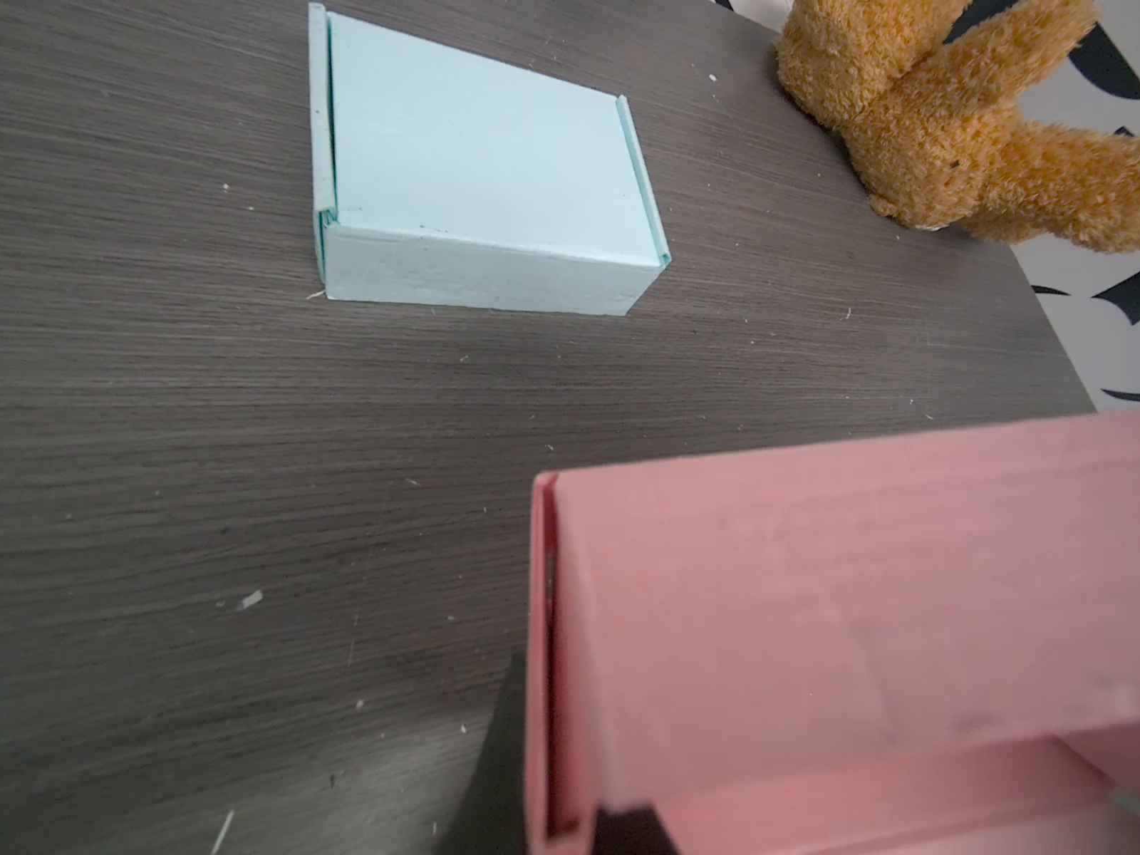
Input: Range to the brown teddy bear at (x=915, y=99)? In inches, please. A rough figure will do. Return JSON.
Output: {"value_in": 14}
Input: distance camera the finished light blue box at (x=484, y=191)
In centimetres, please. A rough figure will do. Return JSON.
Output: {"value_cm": 20}
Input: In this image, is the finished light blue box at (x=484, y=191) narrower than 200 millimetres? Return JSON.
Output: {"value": true}
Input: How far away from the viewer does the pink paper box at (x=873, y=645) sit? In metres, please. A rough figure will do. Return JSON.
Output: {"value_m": 0.05}
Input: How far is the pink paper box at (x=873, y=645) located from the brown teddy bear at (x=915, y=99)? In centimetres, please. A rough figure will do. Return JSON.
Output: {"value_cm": 45}
